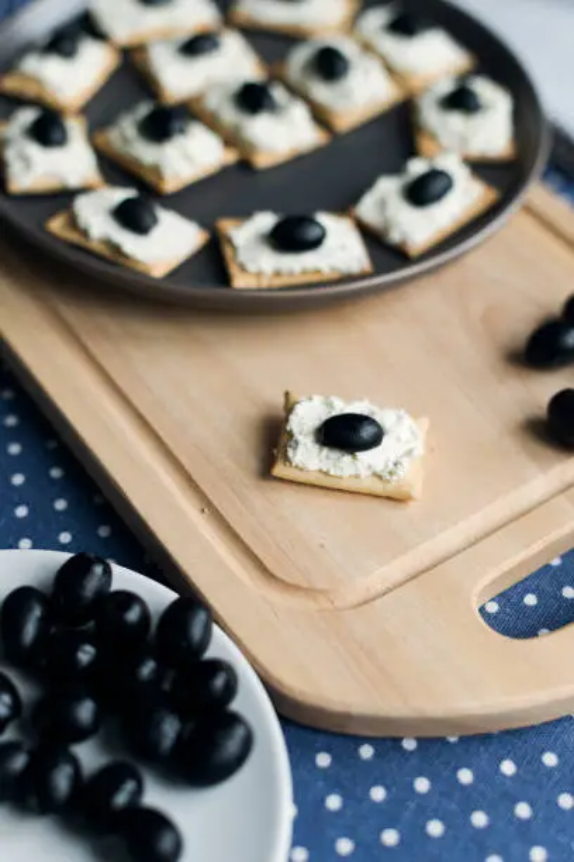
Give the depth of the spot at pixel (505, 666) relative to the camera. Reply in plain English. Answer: The camera is 0.524 m from the spot at pixel (505, 666).
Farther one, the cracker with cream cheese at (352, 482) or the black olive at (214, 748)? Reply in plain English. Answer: The cracker with cream cheese is further away.
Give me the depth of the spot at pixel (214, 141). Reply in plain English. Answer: Around 0.658 m.
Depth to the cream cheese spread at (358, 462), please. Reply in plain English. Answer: The depth is 0.559 m.
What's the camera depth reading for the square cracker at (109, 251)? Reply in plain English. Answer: About 0.610 m.
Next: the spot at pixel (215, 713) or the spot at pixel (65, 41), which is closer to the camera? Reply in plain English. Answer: The spot at pixel (215, 713) is closer to the camera.
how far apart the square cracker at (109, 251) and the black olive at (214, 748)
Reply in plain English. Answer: Estimated: 0.205 m.
